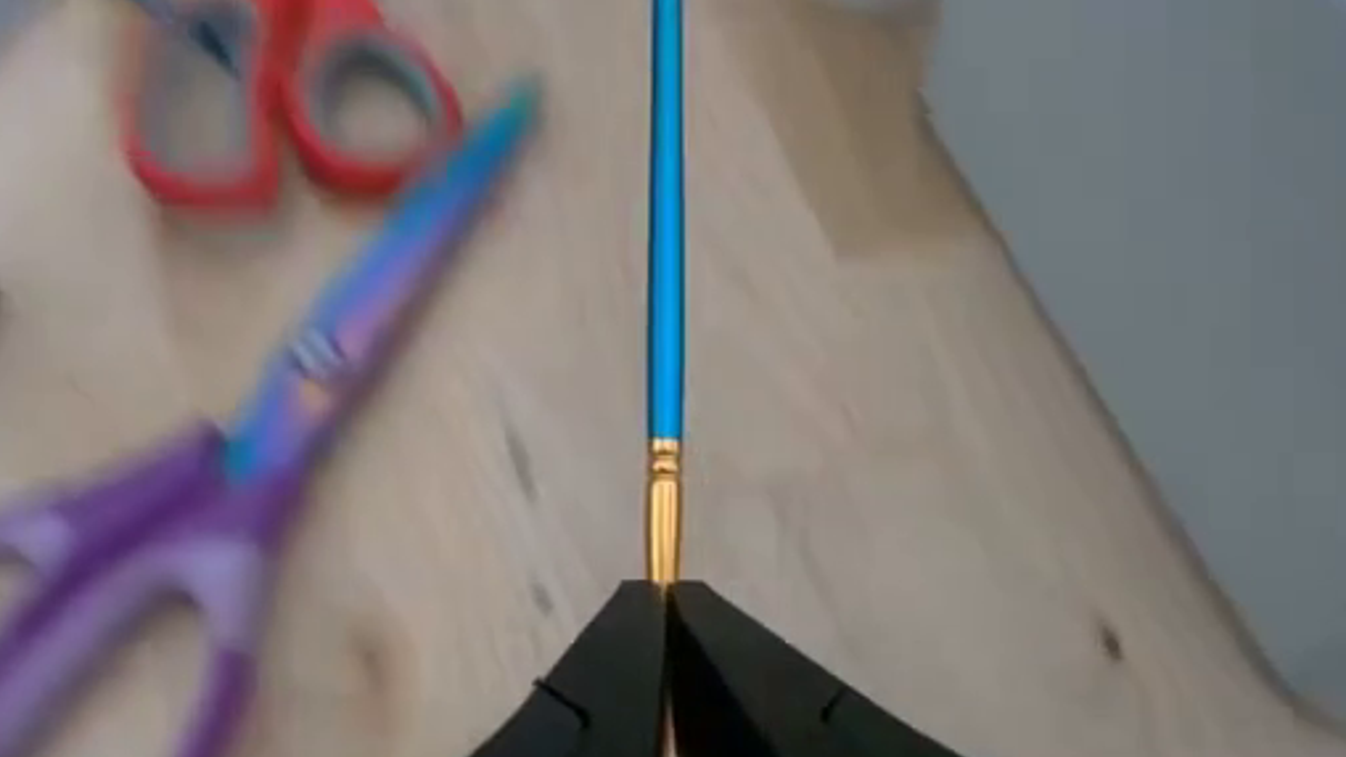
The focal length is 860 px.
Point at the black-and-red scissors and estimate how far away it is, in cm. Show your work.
Position in the image: (305, 35)
Edge pixels: (130, 99), (456, 99)
Apparent size = 456 - 130 = 326 px
Real size ~ 7.8 cm
Depth = focal length * real size / apparent size = 860 * 7.8 / 326 = 20.6 cm
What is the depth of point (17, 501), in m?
0.159
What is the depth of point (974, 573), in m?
0.156
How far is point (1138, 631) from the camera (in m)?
0.152
